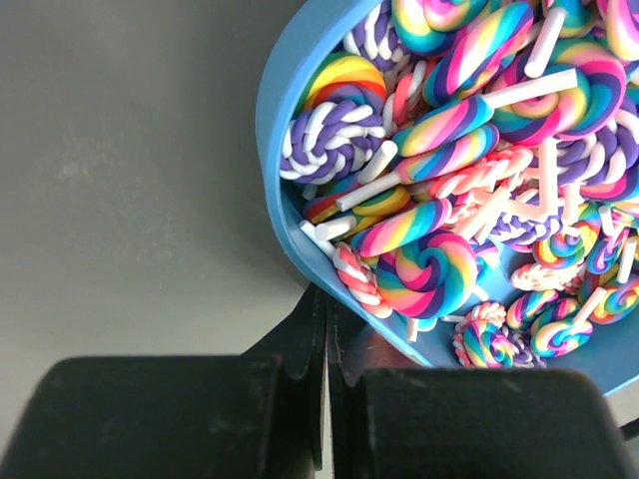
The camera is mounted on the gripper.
### Out of the spot at (31,122) and the spot at (53,310), which one is the farther away? Tell me briefly.
Probably the spot at (53,310).

### distance from camera to the spot at (311,307)? Tell me briefly.
11.1 cm or so.

### What's the camera's distance to the spot at (89,69)? Tell me briefly.
Maybe 8.9 cm.

### the spot at (103,338) further than 29 cm from cam
Write 1 for yes and 0 for no.
0

### Depth reading at the spot at (262,61)? Tell me briefly.
Roughly 9.7 cm.

### i need the depth for the spot at (584,125)
Tell me briefly.
Its depth is about 9.6 cm.

